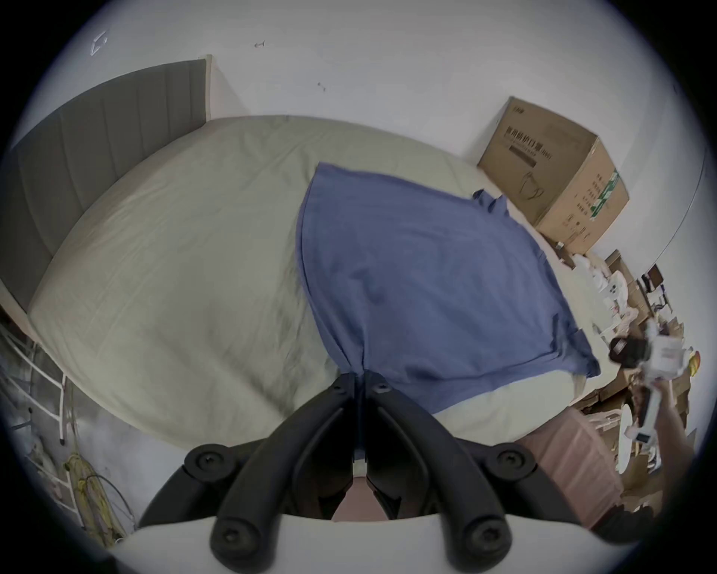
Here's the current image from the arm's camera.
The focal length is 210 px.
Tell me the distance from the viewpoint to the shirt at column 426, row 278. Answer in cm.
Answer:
28.7
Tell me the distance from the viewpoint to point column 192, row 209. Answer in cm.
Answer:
27.6
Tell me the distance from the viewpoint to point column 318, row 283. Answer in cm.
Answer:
24.0
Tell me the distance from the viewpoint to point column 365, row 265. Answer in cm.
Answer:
27.4
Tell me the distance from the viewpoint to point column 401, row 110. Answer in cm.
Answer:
78.9
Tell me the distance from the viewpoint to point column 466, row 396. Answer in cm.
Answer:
20.2
